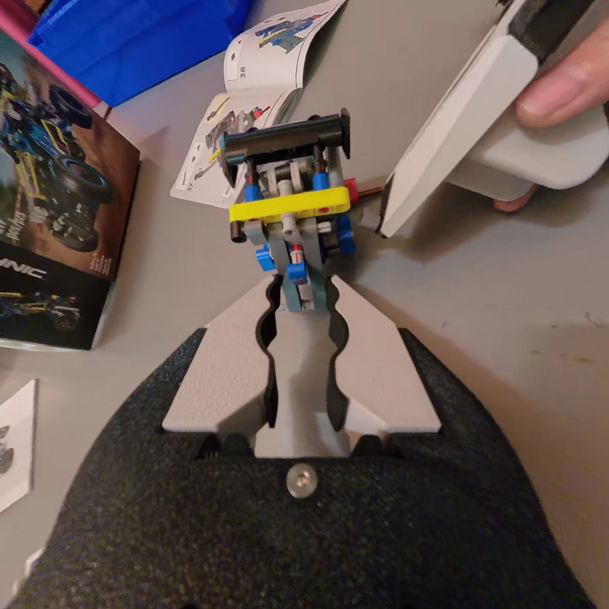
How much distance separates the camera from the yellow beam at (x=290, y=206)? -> 11.1 centimetres.
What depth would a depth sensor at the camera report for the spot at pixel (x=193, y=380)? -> 7.5 centimetres.
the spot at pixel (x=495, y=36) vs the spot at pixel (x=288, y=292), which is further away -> The spot at pixel (x=288, y=292).
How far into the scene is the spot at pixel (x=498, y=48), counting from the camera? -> 7.5 centimetres.
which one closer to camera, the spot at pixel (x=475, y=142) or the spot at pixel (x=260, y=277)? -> The spot at pixel (x=475, y=142).
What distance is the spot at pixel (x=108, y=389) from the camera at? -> 21.3 centimetres.
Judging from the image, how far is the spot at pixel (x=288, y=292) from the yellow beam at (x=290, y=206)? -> 5.0 centimetres.
